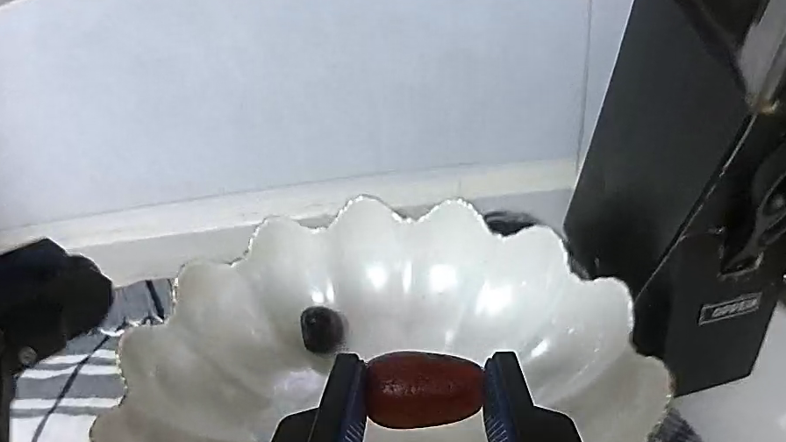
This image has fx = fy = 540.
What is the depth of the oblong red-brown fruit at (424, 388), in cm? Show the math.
Physical span ≈ 1.8 cm
Opposite edges: (424, 352), (424, 428)
Span in the image = 428 - 352 = 76 px
Depth = focal length · physical span / span in the image = 540 · 1.8 / 76 = 12.8 cm
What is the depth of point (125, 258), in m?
0.39
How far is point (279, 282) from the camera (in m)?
0.34
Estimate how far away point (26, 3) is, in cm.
27.9
